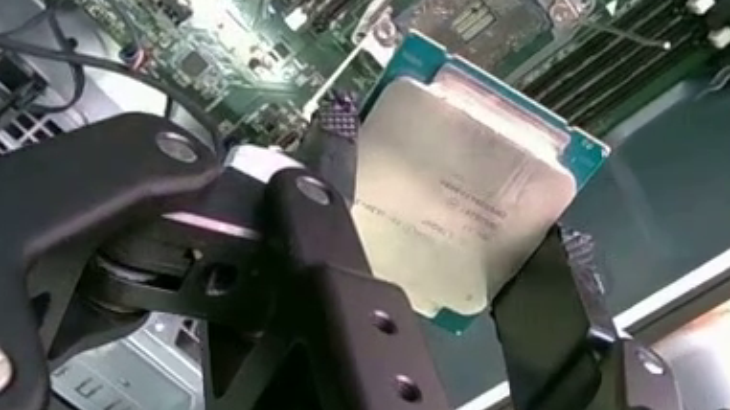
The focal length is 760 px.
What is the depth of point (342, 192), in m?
0.123
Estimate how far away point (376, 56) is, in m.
0.368
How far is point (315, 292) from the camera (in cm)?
8.8
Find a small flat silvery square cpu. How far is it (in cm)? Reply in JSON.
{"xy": [464, 190], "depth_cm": 14.4}
